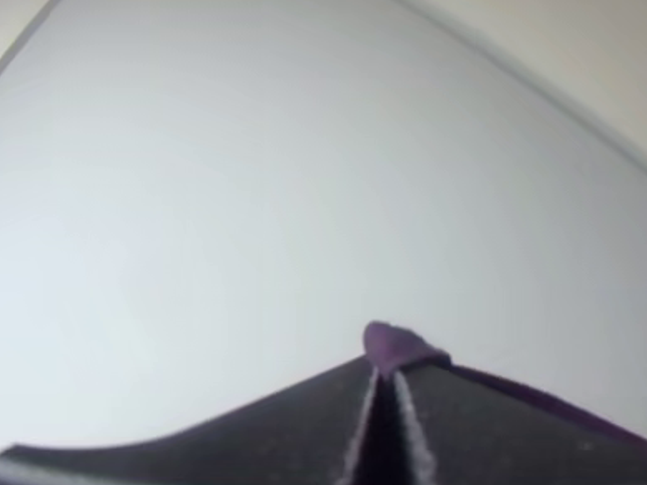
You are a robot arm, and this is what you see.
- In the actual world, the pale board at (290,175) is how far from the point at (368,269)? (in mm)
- Roughly 194 mm in a straight line.
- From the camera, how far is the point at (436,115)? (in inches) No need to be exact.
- It's 38 in away.
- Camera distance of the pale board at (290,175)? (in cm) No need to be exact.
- Looks like 91 cm.
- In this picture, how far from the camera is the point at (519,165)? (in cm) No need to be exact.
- Roughly 95 cm.
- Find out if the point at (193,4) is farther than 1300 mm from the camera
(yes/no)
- No.
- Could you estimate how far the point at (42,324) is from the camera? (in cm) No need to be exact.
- About 82 cm.
